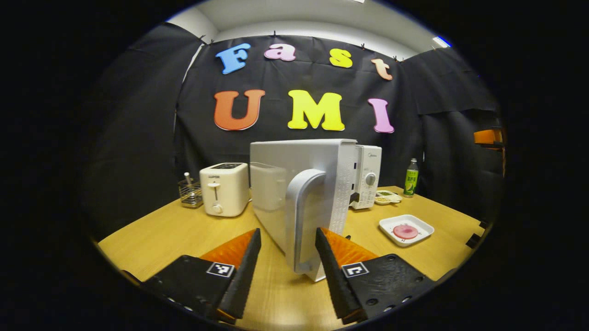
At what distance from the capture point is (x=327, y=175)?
13.1cm

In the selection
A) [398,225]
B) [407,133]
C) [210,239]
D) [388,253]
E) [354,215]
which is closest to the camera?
[388,253]

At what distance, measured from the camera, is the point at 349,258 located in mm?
79

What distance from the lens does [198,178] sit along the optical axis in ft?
2.58

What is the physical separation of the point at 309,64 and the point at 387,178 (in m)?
1.11

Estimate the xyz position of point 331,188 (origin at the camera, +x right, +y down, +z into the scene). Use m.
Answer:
(0.035, 0.022, 0.129)

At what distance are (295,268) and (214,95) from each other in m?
1.04

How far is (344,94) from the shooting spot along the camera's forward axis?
2.836 ft

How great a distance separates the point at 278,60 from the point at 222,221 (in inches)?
44.64

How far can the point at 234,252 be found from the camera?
8.6 cm

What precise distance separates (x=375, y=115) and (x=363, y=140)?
9.76 inches

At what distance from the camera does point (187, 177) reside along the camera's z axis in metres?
0.39

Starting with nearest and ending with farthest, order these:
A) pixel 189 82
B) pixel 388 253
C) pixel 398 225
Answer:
pixel 388 253, pixel 398 225, pixel 189 82

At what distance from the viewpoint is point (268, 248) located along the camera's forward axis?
27.6 centimetres

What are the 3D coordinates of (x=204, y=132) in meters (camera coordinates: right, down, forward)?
(-0.540, -0.240, 0.762)

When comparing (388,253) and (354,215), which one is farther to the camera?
(354,215)

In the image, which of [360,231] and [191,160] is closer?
[360,231]

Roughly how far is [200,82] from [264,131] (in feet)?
2.17

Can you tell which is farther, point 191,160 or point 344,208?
point 191,160

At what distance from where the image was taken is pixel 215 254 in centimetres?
7.8

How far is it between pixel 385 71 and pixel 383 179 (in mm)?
1071

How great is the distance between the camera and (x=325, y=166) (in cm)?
13.4

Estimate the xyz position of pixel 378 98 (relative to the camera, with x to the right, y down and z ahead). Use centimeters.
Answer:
(64.8, -59.0, 86.2)
